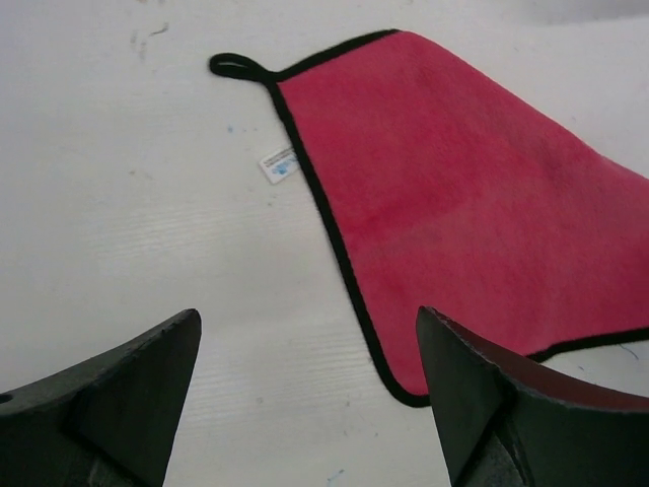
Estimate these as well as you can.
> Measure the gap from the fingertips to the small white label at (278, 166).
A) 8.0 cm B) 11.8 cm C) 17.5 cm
C
